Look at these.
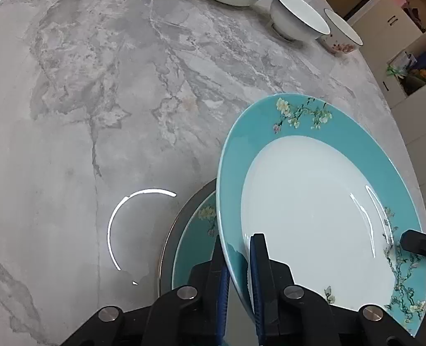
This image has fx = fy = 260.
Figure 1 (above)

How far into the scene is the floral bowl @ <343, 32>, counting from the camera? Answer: 39.7 centimeters
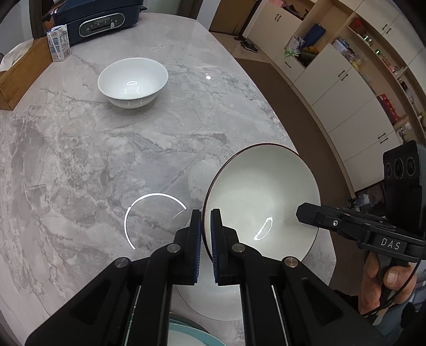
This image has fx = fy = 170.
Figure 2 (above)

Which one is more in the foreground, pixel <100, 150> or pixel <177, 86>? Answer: Pixel <100, 150>
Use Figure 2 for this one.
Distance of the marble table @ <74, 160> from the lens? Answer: 19.6 centimeters
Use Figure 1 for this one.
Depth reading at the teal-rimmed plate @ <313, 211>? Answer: 16.6 centimeters
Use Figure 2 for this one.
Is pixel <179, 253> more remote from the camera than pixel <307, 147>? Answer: No
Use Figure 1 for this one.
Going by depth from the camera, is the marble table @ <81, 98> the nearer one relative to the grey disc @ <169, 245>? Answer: No
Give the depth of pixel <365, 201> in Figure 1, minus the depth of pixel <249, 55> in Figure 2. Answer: -194.4 centimeters
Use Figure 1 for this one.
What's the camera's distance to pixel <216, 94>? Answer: 26.2 centimeters
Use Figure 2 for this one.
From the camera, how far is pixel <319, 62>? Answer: 161.1 centimeters
